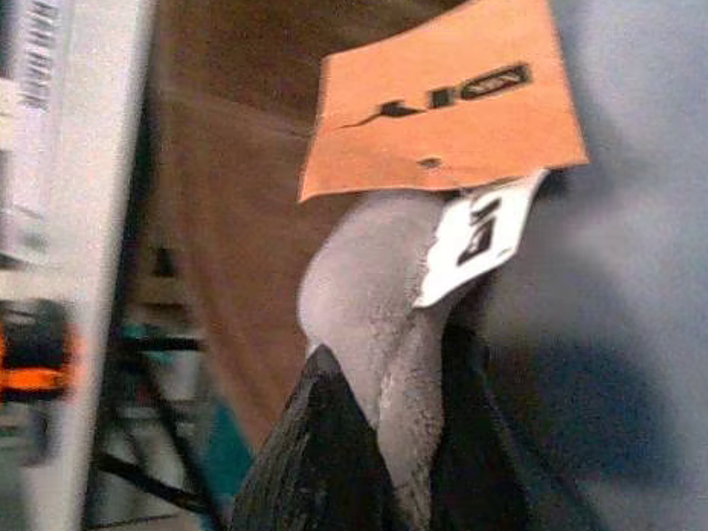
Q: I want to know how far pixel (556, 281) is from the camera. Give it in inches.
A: About 3.9 inches.
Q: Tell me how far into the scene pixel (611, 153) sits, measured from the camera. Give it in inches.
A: It's 3.9 inches away.
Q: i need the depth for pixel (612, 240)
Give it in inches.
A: Somewhere near 3.7 inches.
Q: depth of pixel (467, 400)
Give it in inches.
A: It's about 2.8 inches away.
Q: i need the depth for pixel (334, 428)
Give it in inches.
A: I'd estimate 2.6 inches.
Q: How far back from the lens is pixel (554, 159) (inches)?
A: Looks like 3.4 inches.
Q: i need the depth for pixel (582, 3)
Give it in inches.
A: Close to 4.4 inches.
